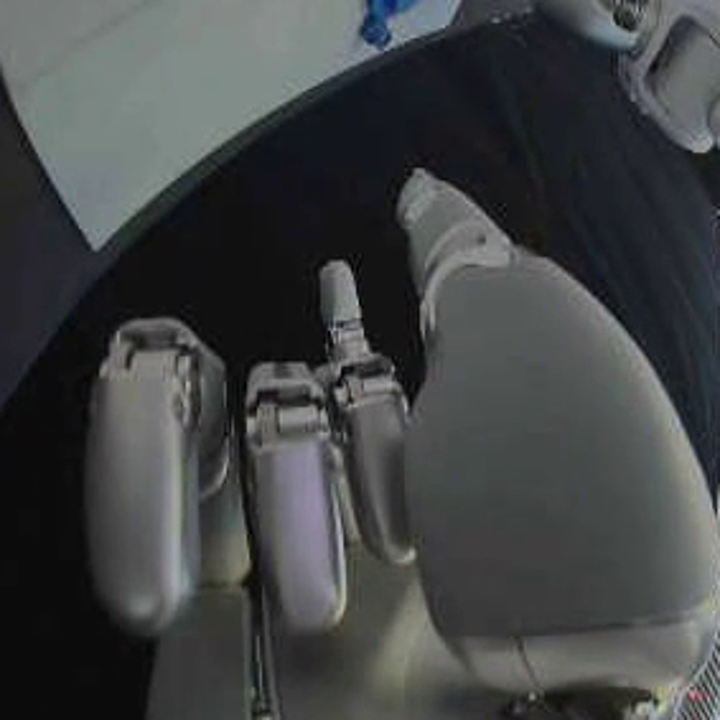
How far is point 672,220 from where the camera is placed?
3.244ft

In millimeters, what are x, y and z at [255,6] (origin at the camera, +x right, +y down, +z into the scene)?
(-63, -144, 141)

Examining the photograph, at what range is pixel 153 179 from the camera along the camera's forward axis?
182 mm

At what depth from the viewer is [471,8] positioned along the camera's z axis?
1.041ft

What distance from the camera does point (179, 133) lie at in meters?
0.172

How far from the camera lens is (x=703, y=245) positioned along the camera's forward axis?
1.069 meters

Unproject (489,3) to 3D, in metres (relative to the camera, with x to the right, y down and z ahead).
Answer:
(0.153, -0.383, 0.334)

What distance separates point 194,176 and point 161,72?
88 millimetres

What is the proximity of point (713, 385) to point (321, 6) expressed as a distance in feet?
5.032

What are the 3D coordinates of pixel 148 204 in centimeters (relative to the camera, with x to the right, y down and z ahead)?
(-13.9, -7.5, 19.3)

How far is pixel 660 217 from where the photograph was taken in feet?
3.095

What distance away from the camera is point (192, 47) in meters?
0.133

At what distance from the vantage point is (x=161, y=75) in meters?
0.131

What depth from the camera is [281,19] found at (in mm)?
161
